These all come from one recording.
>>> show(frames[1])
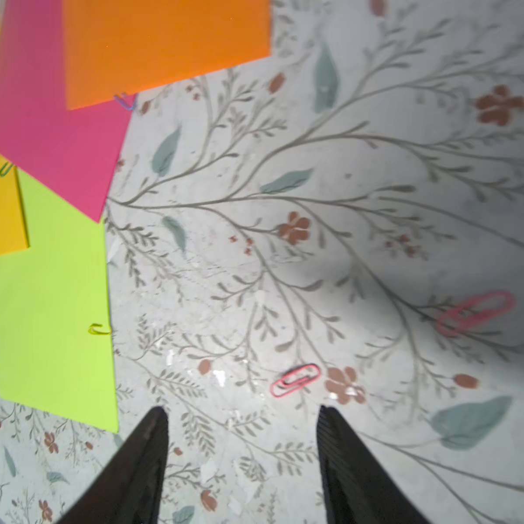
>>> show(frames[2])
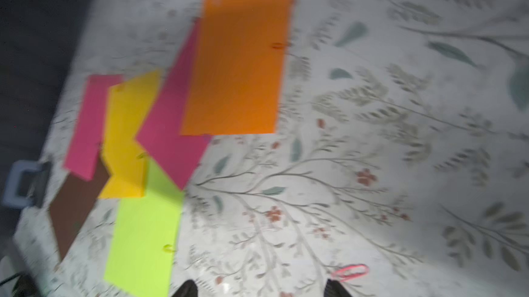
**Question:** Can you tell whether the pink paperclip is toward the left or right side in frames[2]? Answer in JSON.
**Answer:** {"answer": "right"}

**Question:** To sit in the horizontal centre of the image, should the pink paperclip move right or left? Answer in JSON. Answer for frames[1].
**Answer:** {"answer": "left"}

